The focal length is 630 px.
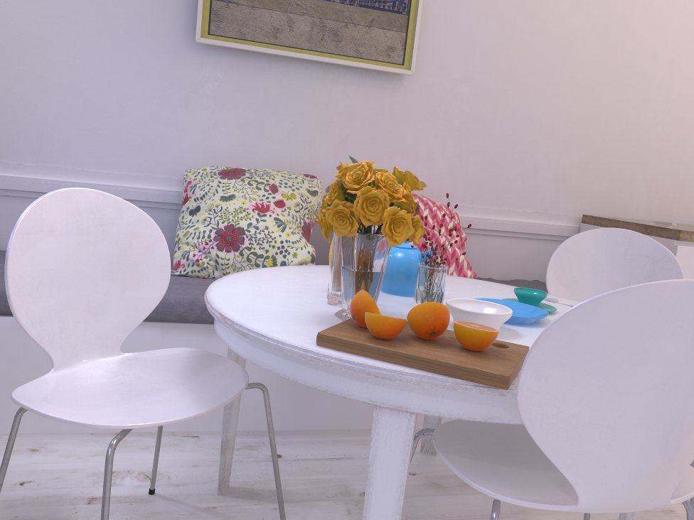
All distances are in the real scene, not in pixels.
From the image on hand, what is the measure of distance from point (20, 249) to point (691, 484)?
4.50ft

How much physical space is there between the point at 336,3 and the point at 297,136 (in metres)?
0.59

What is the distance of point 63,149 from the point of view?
102 inches

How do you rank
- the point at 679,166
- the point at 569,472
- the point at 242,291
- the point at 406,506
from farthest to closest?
the point at 679,166 > the point at 406,506 > the point at 242,291 > the point at 569,472

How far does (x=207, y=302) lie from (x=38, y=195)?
1.55m

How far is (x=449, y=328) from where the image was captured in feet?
4.54

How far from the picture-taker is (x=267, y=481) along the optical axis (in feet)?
6.19

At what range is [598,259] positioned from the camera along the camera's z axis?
7.34 ft

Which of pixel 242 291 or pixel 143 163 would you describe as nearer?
pixel 242 291

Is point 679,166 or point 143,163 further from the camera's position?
point 679,166

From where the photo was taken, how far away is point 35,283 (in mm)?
1322

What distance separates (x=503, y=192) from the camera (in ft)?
10.4

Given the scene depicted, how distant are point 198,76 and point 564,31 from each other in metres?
1.79

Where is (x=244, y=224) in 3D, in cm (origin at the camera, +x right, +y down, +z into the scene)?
(-39, -13, 238)

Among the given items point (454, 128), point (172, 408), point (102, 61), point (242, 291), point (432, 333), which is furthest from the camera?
point (454, 128)

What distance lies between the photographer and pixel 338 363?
1.08 m

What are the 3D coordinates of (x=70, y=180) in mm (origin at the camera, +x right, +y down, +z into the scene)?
(-1142, -328, 2598)

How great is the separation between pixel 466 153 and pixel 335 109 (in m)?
0.69

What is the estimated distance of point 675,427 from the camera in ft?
3.29

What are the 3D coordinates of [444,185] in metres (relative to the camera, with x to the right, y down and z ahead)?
(0.47, -0.36, 3.07)

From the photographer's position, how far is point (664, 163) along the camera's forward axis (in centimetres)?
339

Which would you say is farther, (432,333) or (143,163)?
(143,163)

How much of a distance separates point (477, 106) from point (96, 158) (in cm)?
176
